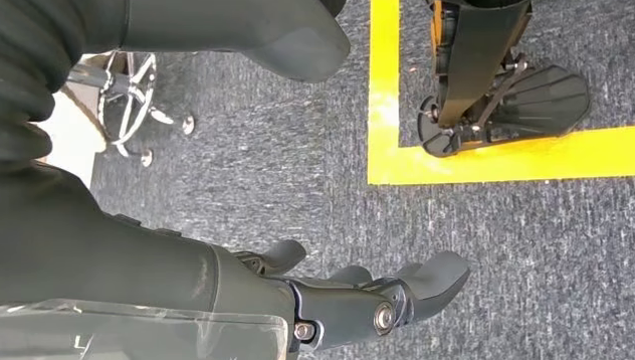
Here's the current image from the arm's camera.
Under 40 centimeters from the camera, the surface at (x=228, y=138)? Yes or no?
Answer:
No
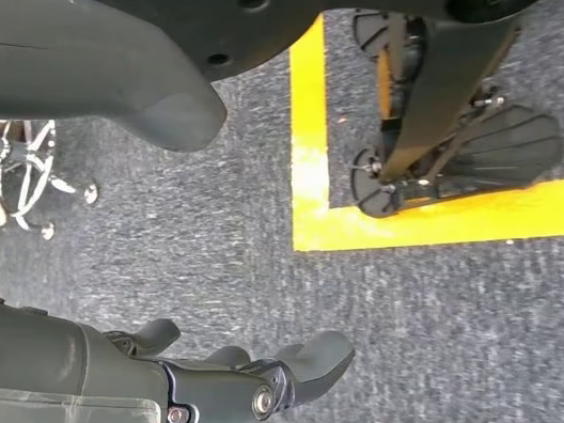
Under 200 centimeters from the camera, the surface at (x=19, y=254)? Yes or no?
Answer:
Yes
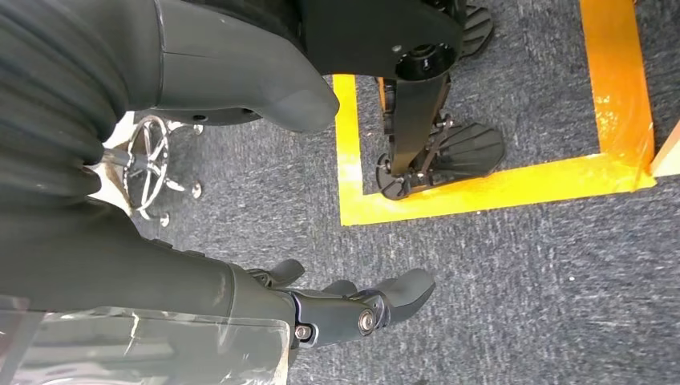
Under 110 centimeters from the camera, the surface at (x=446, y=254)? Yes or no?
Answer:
Yes
